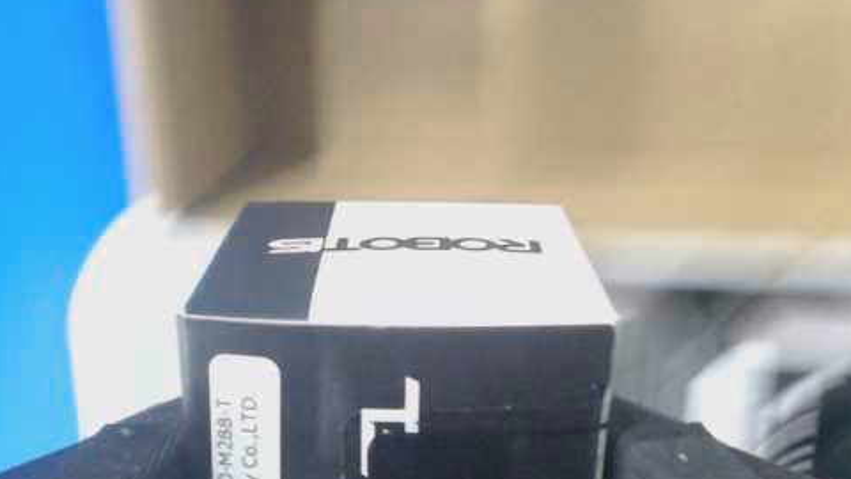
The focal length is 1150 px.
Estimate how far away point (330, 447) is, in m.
0.127
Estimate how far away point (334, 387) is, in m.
0.125
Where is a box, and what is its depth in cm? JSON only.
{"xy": [394, 364], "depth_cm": 12.3}
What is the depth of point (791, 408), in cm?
26.0
